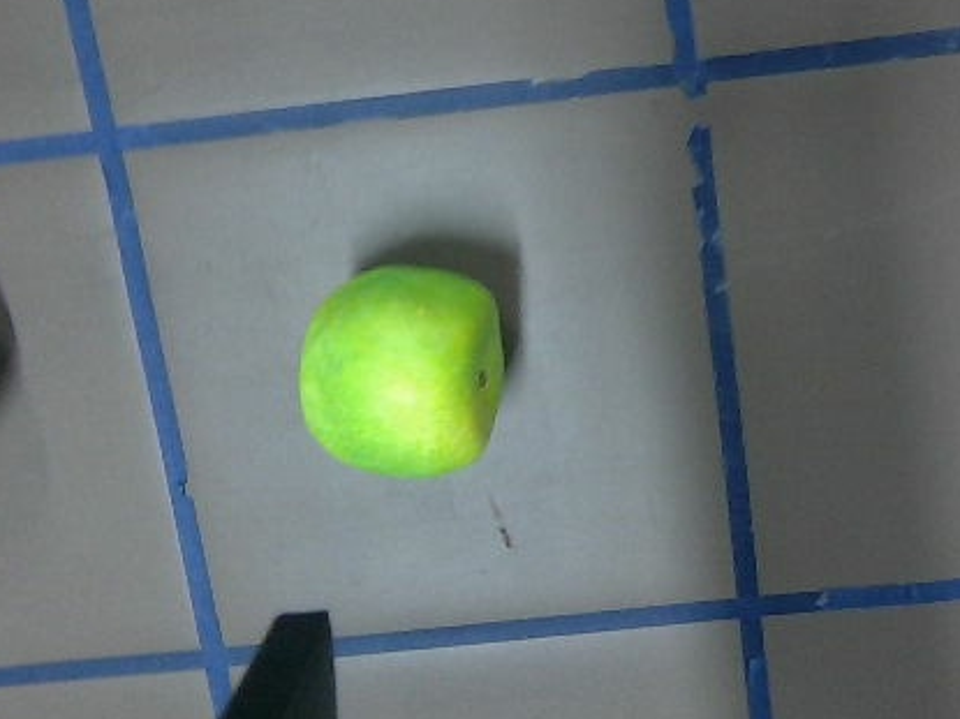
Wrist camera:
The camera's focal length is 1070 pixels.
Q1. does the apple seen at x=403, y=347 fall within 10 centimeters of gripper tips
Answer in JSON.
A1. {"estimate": false}

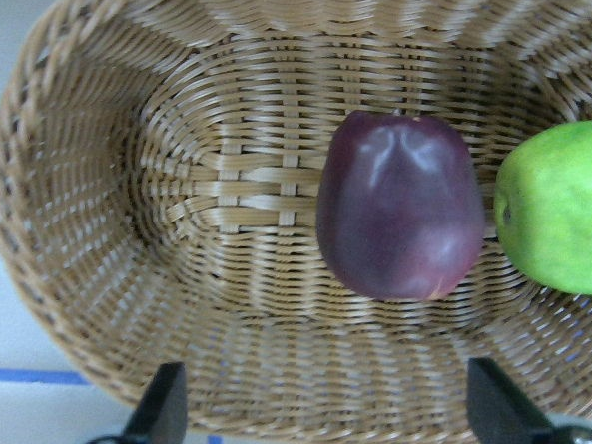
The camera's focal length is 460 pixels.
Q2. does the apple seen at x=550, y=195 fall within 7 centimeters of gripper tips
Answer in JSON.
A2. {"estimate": false}

